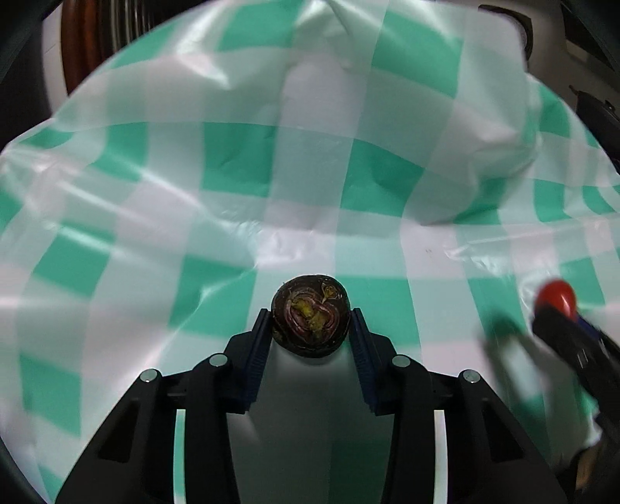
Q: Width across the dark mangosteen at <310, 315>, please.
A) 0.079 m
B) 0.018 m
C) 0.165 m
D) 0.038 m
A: D
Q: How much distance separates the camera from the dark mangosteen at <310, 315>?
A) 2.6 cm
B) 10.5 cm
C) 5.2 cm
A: B
